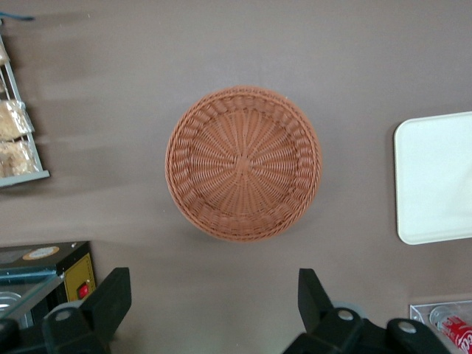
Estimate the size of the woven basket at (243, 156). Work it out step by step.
Real size ≈ 29.2 cm
Edges: (243, 86), (243, 241)
Apparent size = 241 - 86 = 155 px
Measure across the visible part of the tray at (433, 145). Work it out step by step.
Real size ≈ 26.6 cm
Edges: (433, 116), (433, 241)
Apparent size = 241 - 116 = 125 px
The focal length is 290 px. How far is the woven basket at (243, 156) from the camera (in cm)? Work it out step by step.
Distance from the camera = focal length · real size / apparent size = 290 · 29.2 / 155 = 54.6 cm
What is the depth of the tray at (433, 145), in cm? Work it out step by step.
Distance from the camera = focal length · real size / apparent size = 290 · 26.6 / 125 = 61.7 cm
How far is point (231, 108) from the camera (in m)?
0.551
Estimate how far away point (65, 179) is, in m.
0.596
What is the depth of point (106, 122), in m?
0.577
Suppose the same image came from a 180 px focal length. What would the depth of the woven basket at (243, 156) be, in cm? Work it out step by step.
Distance from the camera = focal length · real size / apparent size = 180 · 29.2 / 155 = 33.9 cm
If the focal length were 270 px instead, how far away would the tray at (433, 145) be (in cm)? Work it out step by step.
Distance from the camera = focal length · real size / apparent size = 270 · 26.6 / 125 = 57.5 cm
